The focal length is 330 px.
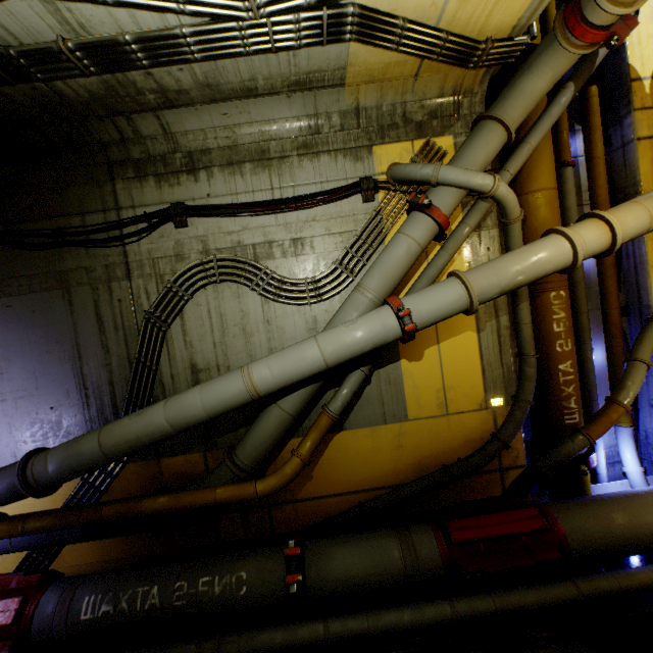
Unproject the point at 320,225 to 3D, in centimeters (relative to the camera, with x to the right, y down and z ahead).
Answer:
(-9, -162, 525)

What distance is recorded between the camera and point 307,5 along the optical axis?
3283 mm

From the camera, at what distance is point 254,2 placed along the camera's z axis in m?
3.19

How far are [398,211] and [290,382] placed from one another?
3.18 meters

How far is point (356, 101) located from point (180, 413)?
5.18 meters

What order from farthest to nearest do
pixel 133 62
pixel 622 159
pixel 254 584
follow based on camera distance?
pixel 622 159 > pixel 254 584 > pixel 133 62

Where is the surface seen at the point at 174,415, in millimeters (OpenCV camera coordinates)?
(-1898, 1118, 4090)

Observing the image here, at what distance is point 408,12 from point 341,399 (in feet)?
15.6

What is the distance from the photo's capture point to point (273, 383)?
162 inches

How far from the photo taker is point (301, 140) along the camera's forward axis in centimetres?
519

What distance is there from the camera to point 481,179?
4.36 metres

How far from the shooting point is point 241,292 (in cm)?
526

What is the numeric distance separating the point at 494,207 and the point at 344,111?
9.31ft

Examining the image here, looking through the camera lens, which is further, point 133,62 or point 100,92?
point 100,92

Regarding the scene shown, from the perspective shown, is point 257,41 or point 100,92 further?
point 100,92

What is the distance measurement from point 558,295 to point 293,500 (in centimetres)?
539

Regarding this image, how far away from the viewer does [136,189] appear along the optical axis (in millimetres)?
5160

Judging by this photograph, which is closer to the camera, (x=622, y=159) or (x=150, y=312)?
(x=150, y=312)

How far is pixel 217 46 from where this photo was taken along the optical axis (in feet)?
12.0

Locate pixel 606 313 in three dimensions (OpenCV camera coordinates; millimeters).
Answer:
(4748, -216, 5535)

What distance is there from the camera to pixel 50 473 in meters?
4.08

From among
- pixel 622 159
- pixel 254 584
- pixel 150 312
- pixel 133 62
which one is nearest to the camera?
pixel 133 62

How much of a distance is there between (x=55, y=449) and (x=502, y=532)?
5893 mm
